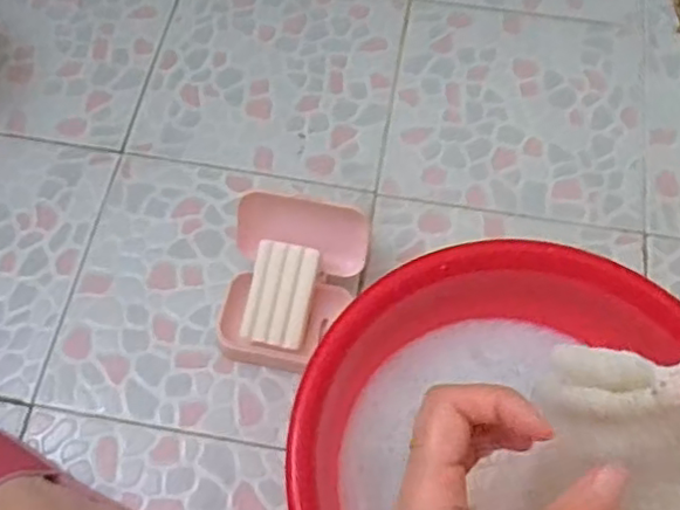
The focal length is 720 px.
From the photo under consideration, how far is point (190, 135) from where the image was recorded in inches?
32.60

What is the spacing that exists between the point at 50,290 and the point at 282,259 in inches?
9.90

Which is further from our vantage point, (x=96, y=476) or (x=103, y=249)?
(x=103, y=249)

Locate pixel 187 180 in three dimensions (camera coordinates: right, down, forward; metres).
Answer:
(-0.169, -0.083, 0.805)

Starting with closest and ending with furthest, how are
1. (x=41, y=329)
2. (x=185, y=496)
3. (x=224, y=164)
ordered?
(x=185, y=496)
(x=41, y=329)
(x=224, y=164)

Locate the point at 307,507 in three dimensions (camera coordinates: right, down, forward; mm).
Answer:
(-25, 189, 542)

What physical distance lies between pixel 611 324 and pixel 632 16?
47.9 centimetres

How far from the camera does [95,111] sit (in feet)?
2.74

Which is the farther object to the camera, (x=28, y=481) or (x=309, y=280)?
(x=309, y=280)

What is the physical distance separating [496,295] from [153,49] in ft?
1.71

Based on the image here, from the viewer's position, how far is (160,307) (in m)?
0.74

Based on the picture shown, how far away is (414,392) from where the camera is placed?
644 mm

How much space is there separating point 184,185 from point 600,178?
0.47m

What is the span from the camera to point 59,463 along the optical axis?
0.67 m

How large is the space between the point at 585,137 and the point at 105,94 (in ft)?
1.83

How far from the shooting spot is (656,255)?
0.77 metres

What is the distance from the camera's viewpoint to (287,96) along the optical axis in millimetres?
857

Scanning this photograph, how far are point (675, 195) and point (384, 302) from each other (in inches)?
15.83

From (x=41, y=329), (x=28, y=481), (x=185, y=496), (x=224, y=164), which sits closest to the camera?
(x=28, y=481)

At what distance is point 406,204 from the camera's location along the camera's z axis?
794 mm

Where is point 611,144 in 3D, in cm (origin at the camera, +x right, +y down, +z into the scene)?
(31.0, -12.6, 82.8)

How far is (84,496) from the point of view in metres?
0.61

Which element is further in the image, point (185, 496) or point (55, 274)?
point (55, 274)
